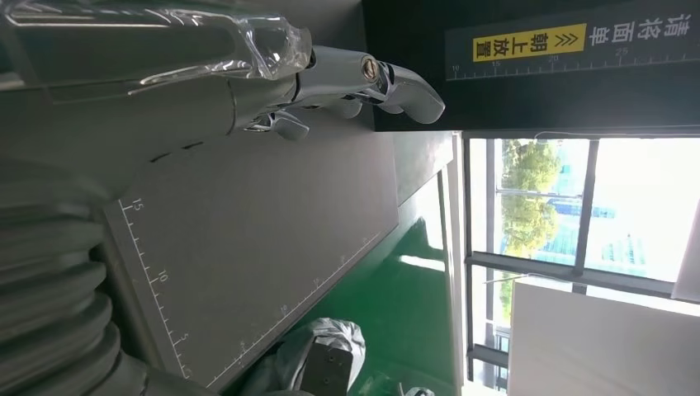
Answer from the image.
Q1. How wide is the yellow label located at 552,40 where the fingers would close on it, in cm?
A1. 1.9 centimeters.

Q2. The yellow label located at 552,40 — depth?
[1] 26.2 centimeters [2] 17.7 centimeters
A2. 1

